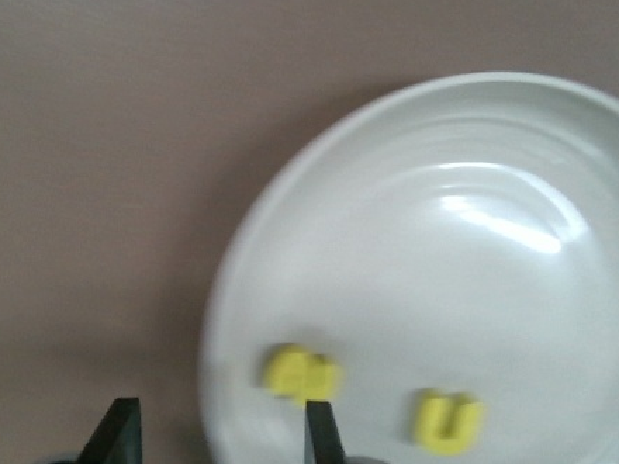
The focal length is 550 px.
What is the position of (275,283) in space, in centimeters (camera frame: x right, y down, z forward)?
(-1.3, 1.8, 19.6)

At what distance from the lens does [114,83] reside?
0.595 ft

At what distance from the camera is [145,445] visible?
0.203m

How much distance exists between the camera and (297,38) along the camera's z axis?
0.192m

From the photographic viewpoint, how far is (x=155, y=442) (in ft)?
0.667

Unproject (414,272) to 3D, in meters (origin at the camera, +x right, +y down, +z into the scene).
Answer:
(0.039, 0.015, 0.210)

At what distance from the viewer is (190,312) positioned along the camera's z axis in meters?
0.198

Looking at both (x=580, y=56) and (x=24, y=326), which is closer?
(x=24, y=326)

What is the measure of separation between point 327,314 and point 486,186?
0.077 metres

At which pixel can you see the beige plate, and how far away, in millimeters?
(538, 173), 213 millimeters

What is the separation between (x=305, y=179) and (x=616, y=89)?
0.133 m

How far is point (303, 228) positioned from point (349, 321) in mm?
41

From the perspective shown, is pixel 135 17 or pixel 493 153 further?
pixel 493 153

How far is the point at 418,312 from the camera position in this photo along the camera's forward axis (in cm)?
21.3

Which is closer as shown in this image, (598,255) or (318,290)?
(318,290)

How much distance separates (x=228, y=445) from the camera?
0.623ft

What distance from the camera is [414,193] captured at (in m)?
0.205
